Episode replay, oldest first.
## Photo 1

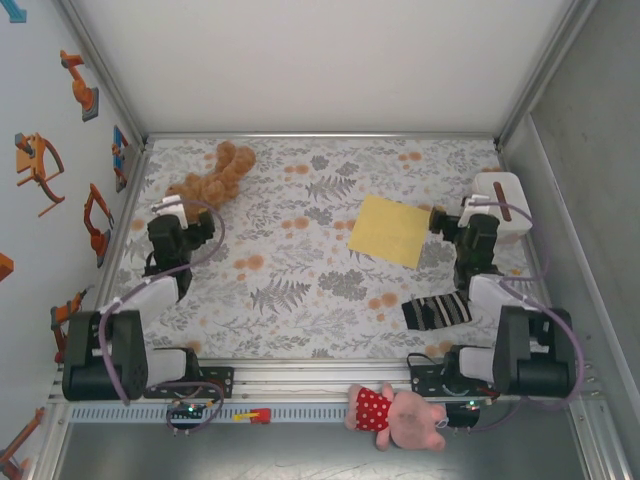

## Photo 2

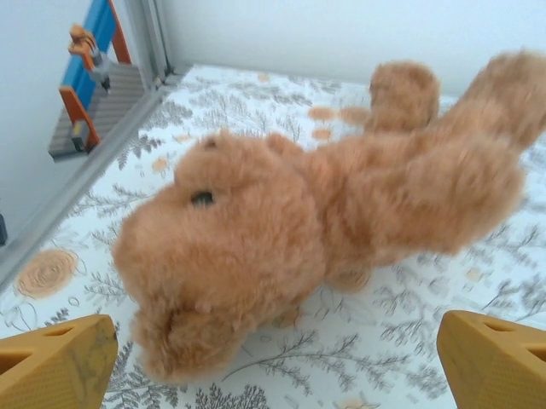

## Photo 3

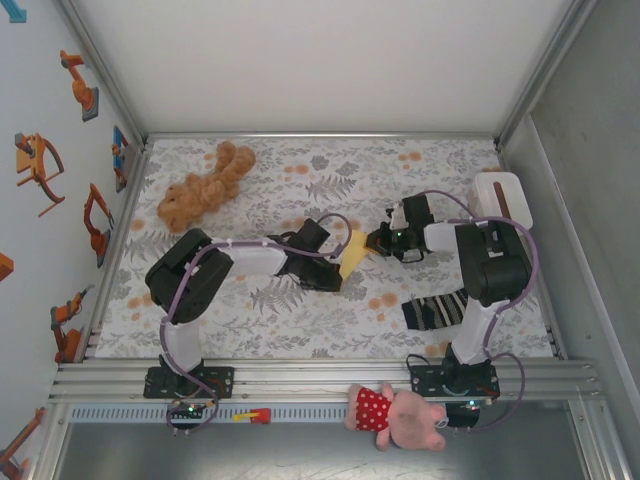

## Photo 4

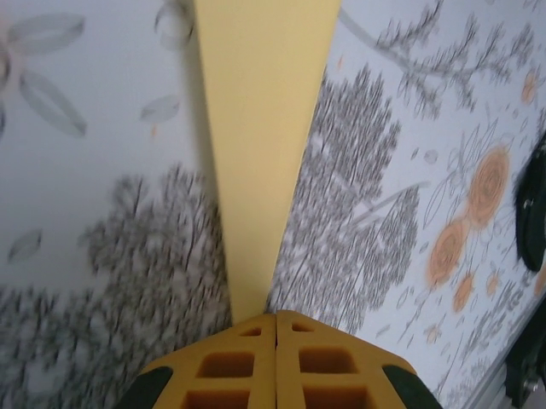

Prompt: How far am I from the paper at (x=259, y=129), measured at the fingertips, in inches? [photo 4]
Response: 2.2 inches

